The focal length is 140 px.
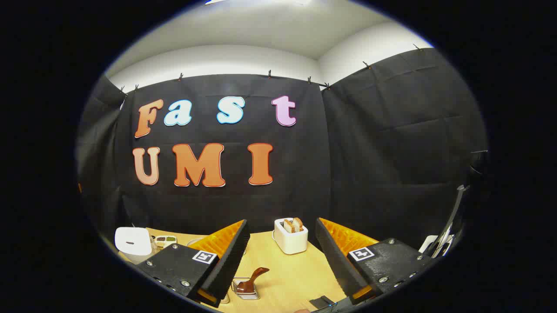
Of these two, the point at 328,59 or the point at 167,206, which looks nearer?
the point at 167,206

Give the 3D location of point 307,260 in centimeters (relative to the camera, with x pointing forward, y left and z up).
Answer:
(45.7, -12.3, -51.8)

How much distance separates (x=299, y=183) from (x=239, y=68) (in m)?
1.205

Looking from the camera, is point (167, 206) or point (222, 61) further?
point (222, 61)

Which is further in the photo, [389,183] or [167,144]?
[167,144]

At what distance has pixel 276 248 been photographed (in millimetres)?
593

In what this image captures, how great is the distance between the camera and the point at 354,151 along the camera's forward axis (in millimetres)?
850

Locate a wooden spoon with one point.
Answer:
(249, 284)

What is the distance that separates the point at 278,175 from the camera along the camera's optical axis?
0.940m

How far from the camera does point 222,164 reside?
0.826 metres

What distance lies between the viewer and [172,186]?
0.712 meters

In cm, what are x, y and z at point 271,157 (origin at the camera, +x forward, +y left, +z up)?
(92.9, 6.1, 1.0)

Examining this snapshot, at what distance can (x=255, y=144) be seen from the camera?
2.941ft

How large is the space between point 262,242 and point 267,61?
68.01 inches

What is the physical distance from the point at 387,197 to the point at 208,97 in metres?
1.361

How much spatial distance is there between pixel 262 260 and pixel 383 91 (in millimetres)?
1299

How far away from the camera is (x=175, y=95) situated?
71.0cm

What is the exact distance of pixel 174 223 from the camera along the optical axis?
0.687m
